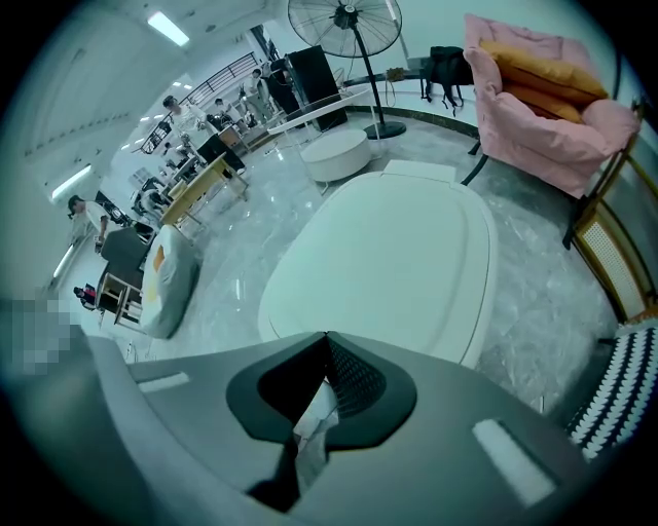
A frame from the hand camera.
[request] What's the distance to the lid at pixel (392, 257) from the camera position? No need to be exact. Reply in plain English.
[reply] Seen from the camera, the lid at pixel (392, 257) lies at a depth of 15 cm.
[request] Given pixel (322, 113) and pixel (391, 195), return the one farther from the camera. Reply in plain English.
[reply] Checking pixel (322, 113) against pixel (391, 195), the farther from the camera turns out to be pixel (322, 113).
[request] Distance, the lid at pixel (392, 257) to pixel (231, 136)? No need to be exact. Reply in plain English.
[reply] The vector from the lid at pixel (392, 257) to pixel (231, 136) has a length of 441 cm.
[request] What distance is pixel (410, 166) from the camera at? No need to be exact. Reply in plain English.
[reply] The camera sees pixel (410, 166) at a depth of 19 cm.
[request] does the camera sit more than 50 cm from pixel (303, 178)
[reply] yes
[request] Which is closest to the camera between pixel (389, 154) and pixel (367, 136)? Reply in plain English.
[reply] Of pixel (389, 154) and pixel (367, 136), the shallower in depth is pixel (389, 154).
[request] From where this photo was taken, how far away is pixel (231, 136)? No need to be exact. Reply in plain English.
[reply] By my estimate, pixel (231, 136) is 267 cm from the camera.
